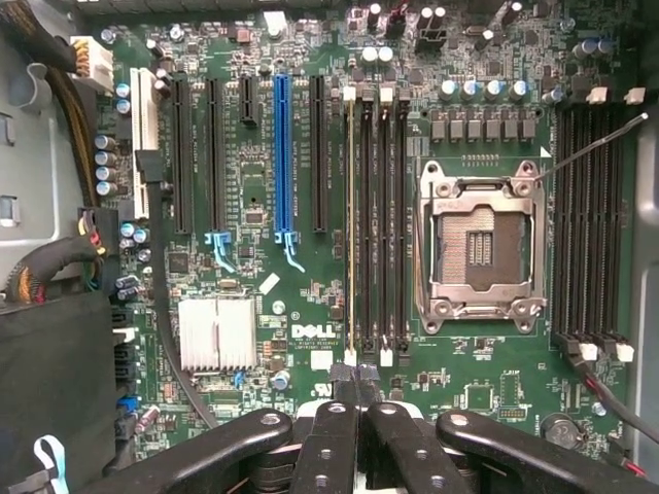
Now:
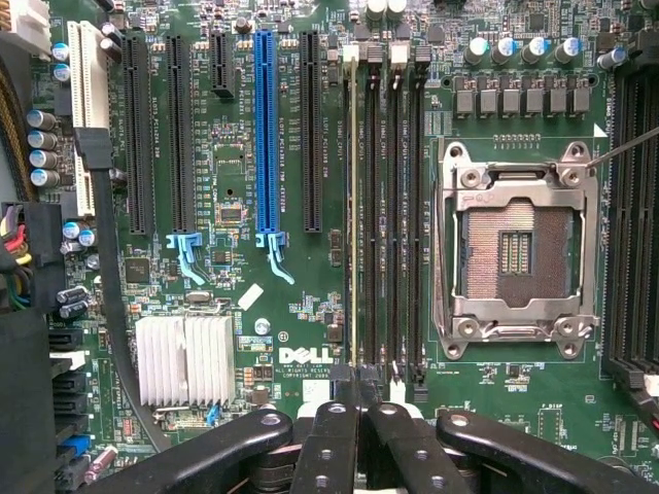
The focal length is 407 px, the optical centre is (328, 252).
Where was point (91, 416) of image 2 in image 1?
[138, 381]
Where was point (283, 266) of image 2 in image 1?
[296, 258]
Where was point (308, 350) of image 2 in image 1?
[315, 326]
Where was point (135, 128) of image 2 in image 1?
[179, 149]
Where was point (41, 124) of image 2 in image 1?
[106, 146]
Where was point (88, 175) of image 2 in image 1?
[143, 186]
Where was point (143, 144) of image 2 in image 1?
[185, 162]
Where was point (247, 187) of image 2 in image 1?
[267, 196]
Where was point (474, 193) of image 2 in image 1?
[446, 201]
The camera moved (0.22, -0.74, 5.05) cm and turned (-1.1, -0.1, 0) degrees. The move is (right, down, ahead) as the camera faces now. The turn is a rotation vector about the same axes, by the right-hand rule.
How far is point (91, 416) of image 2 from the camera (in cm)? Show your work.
Match in image 1: (138, 381)
Lens distortion: small
Without the rotation = (138, 381) rotated by (1.1, 0.1, 0) degrees = (140, 372)
Disparity in x = 140 - 91 = 49 px
Pixels from centre = 140 - 328 = -188 px
Depth = (focal length * move right - pixels from centre * move ahead) / disparity = (407 * 0.22 - (-188) * 5.05) / 49 = (89.54 - (-949.4)) / 49 = 1038.94 / 49 = 21.2 cm
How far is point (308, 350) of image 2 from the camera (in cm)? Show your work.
Match in image 1: (315, 326)
Lens distortion: small
Without the rotation = (315, 326) rotated by (1.1, 0.1, 0) degrees = (316, 318)
Disparity in y = 318 - 350 = -32 px
Pixels from centre = 318 - 252 = 66 px
Depth = (focal length * move down - pixels from centre * move ahead) / disparity = (407 * (-0.74) - 66 * 5.05) / (-32) = (-301.18 - 333.3) / (-32) = -634.48 / (-32) = 19.8 cm
